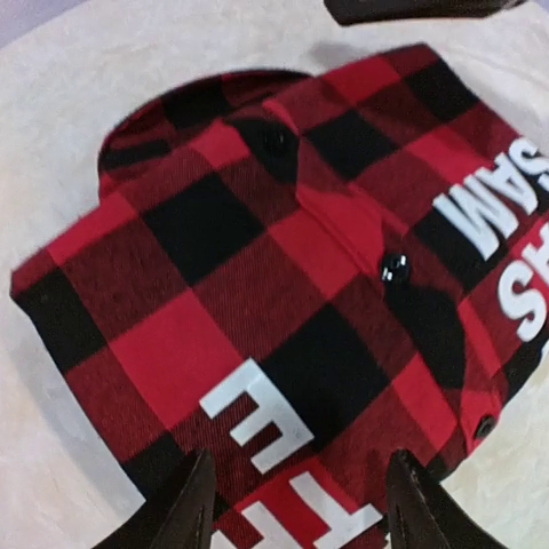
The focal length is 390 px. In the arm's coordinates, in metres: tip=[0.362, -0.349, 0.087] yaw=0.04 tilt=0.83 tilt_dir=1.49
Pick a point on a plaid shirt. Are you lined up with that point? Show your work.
Plaid shirt: at (216, 311)
Where the gripper would land if lowered straight down: (287, 458)
Error right in the image: about -0.027 m
Error up in the image: about 0.053 m
Image right, in the arm's axes = (cos(yaw), sin(yaw)) = (cos(0.04), sin(0.04)) = (0.999, 0.040)
Image up, in the arm's axes = (-sin(yaw), cos(yaw)) = (-0.040, 0.999)
Move = error right * image right + error up * image up = -0.027 * (0.999, 0.040) + 0.053 * (-0.040, 0.999) = (-0.029, 0.052) m
Goal = tip + move = (0.362, -0.349) + (-0.029, 0.052) = (0.333, -0.297) m
Length of the move = sqrt((-0.029)^2 + 0.052^2) = 0.060 m
Lined up (within 0.02 m)? 0.060 >= 0.02, so no
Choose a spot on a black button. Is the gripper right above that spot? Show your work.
Black button: at (395, 265)
Where the gripper would land if lowered straight down: (287, 458)
Error right in the image: about 0.042 m
Error up in the image: about 0.072 m
Image right, in the arm's axes = (cos(yaw), sin(yaw)) = (cos(0.04), sin(0.04)) = (0.999, 0.040)
Image up, in the arm's axes = (-sin(yaw), cos(yaw)) = (-0.040, 0.999)
Move = error right * image right + error up * image up = 0.042 * (0.999, 0.040) + 0.072 * (-0.040, 0.999) = (0.039, 0.074) m
Goal = tip + move = (0.362, -0.349) + (0.039, 0.074) = (0.401, -0.275) m
Length of the move = sqrt(0.039^2 + 0.074^2) = 0.084 m
Lined up (within 0.02 m)? 0.084 >= 0.02, so no
